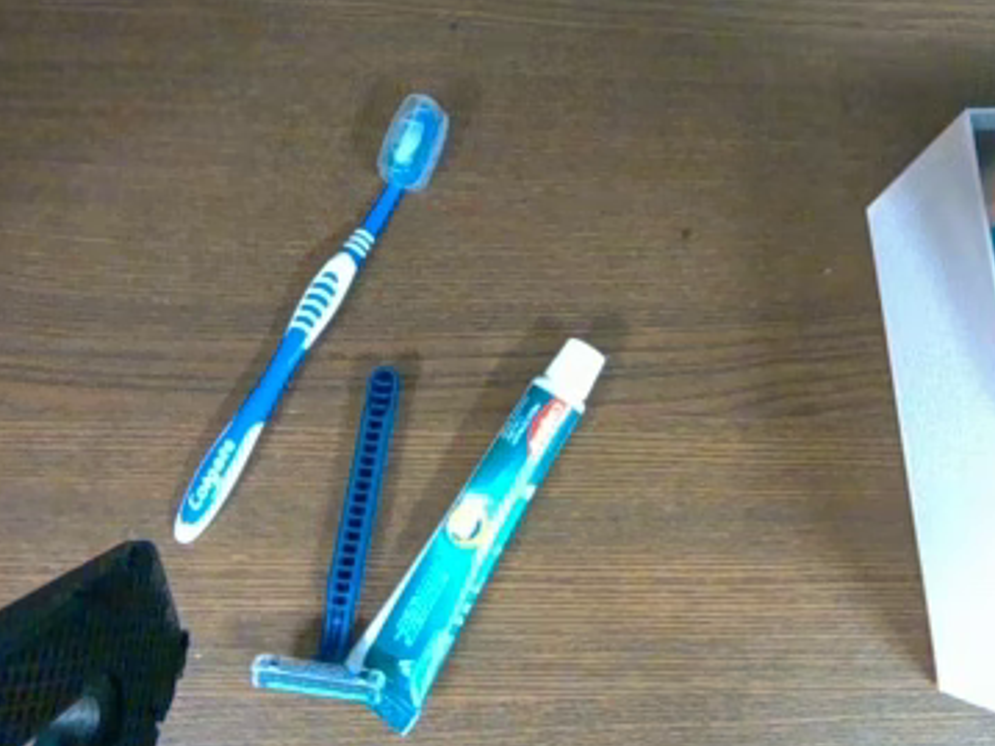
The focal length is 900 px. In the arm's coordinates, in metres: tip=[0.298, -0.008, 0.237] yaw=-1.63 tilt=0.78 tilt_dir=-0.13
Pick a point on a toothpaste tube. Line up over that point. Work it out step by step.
Toothpaste tube: pixel (408, 639)
Going straight down, the gripper lands at: (564, 571)
Offset right in the image ≈ -0.053 m
Offset up in the image ≈ -0.022 m
Image right, in the arm's axes = (cos(yaw), sin(yaw)) = (cos(-1.63), sin(-1.63)) = (-0.059, -0.998)
Image up, in the arm's axes = (-sin(yaw), cos(yaw)) = (0.998, -0.059)
Move = offset right × image right + offset up × image up = -0.053 × (-0.059, -0.998) + (-0.022) × (0.998, -0.059) = (-0.019, 0.054) m
New position = tip + move = (0.298, -0.008) + (-0.019, 0.054) = (0.279, 0.046) m
Length of the move = √((-0.019)² + 0.054²) = 0.057 m
Lined up to begin with (within 0.02 m)? 0.057 ≥ 0.02, so no
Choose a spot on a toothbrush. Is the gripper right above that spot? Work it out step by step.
Toothbrush: pixel (422, 123)
Going straight down, the gripper lands at: (564, 571)
Offset right in the image ≈ -0.061 m
Offset up in the image ≈ 0.167 m
Image right, in the arm's axes = (cos(yaw), sin(yaw)) = (cos(-1.63), sin(-1.63)) = (-0.059, -0.998)
Image up, in the arm's axes = (-sin(yaw), cos(yaw)) = (0.998, -0.059)
Move = offset right × image right + offset up × image up = -0.061 × (-0.059, -0.998) + 0.167 × (0.998, -0.059) = (0.170, 0.051) m
New position = tip + move = (0.298, -0.008) + (0.170, 0.051) = (0.468, 0.043) m
Length of the move = √(0.170² + 0.051²) = 0.177 m
Lined up (within 0.02 m)? 0.177 ≥ 0.02, so no
